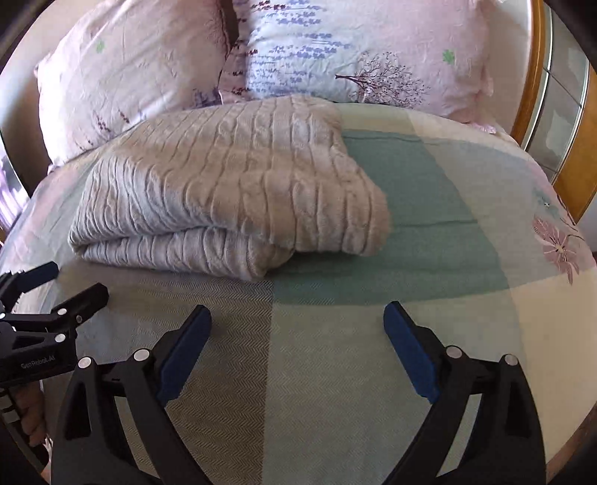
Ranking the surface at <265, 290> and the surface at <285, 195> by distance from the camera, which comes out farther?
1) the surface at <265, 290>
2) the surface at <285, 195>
1) the surface at <265, 290>
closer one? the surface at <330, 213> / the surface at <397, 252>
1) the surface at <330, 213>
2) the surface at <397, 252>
1) the surface at <330, 213>
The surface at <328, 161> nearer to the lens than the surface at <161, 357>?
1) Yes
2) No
2) No
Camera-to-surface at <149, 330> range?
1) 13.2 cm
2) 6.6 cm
1) 13.2 cm
